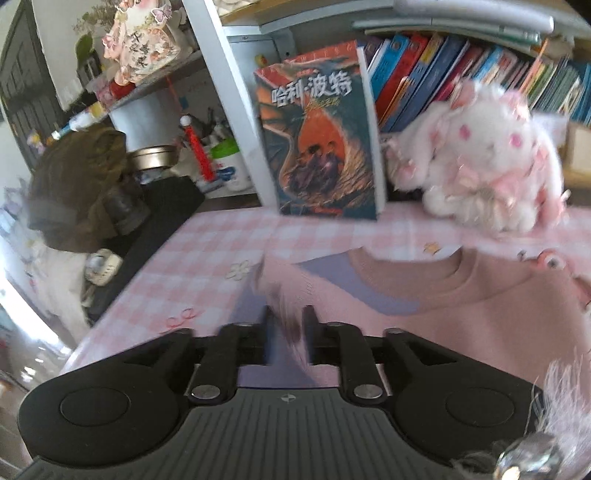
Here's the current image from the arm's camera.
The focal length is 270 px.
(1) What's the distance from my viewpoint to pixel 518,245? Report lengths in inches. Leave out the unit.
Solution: 9.6
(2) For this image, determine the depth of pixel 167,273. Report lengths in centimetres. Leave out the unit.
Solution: 41.5
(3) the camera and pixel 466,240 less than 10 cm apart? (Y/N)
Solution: N.
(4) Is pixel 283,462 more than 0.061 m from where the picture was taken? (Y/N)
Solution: N.
